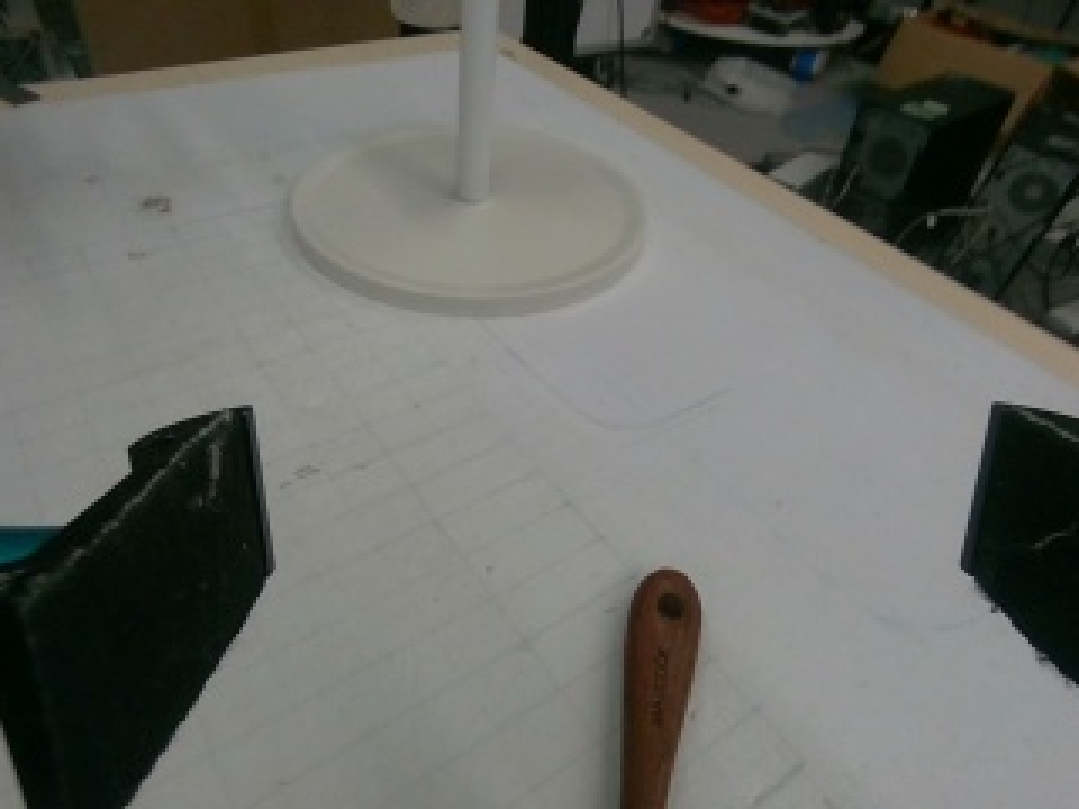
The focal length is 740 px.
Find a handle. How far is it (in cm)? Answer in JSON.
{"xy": [662, 632], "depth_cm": 23.0}
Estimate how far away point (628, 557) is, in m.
0.267
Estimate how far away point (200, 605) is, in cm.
7.8
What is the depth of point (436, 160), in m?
0.465
